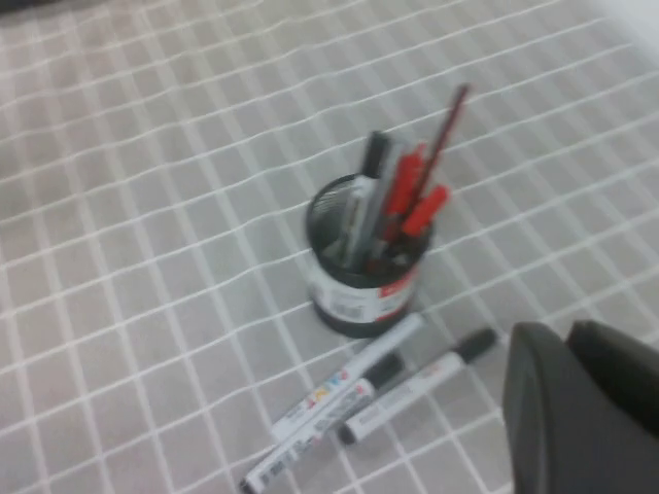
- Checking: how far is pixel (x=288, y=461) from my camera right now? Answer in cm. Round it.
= 43
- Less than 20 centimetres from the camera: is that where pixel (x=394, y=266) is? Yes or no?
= no
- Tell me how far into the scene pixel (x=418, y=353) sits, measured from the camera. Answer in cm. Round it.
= 48
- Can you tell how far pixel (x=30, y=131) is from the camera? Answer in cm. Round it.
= 62
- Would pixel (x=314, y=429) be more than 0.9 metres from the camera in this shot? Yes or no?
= no
